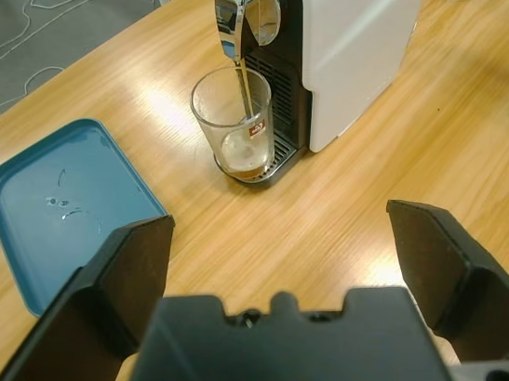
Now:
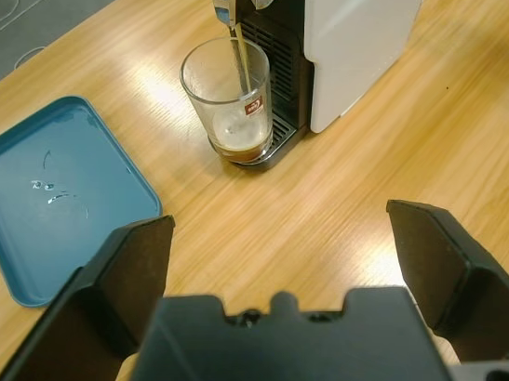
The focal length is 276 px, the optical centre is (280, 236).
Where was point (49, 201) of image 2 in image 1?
[63, 217]
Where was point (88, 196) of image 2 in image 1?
[101, 212]
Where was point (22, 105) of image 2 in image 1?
[38, 126]
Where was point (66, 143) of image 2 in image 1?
[80, 162]
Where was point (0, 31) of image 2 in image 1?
[11, 51]
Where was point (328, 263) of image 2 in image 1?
[328, 275]
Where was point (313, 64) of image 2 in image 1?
[311, 92]
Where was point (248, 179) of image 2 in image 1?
[251, 196]
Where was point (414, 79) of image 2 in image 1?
[407, 101]
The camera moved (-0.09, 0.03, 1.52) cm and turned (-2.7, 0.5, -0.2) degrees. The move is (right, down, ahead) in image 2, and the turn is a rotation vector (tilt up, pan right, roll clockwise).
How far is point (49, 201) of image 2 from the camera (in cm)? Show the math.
Match in image 1: (63, 217)
Lens distortion: small
Corrected for the turn = (63, 217) rotated by (2.7, -0.5, 0.2) degrees = (58, 203)
Shift in x = 58 - 49 = 9 px, too small to triangulate
Depth by eye: about 31.0 cm
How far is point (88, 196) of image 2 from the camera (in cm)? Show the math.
Match in image 1: (101, 212)
Lens distortion: small
Corrected for the turn = (101, 212) rotated by (2.7, -0.5, 0.2) degrees = (97, 198)
Shift in x = 97 - 88 = 9 px, too small to triangulate
Depth by eye: about 31.1 cm
